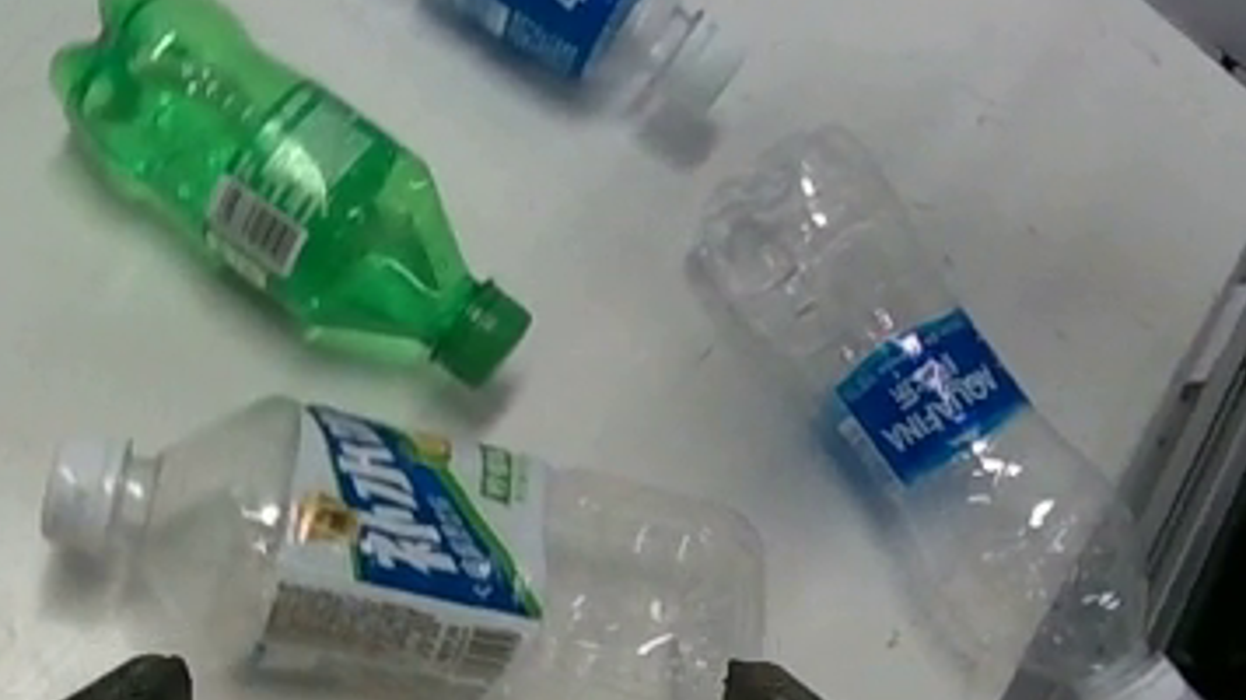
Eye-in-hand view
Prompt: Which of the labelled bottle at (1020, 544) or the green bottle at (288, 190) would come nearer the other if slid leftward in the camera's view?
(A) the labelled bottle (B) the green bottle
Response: (A)

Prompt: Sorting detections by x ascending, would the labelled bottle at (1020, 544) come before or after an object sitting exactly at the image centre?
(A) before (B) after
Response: (B)

